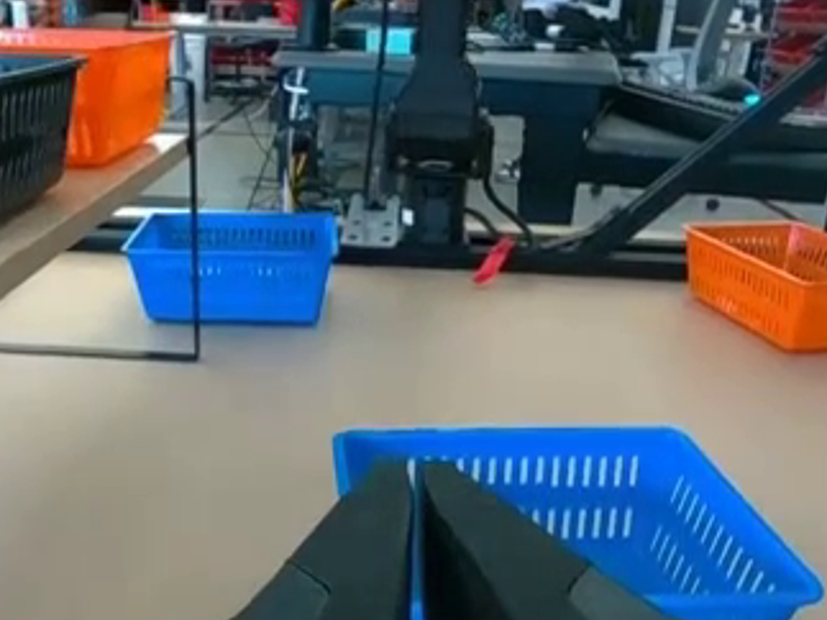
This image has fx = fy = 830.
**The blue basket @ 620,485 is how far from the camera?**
~37.3 cm.

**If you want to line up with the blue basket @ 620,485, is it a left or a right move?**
Right.

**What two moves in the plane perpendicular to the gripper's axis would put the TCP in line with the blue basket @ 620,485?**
Right 11.6 cm / down 12.9 cm.

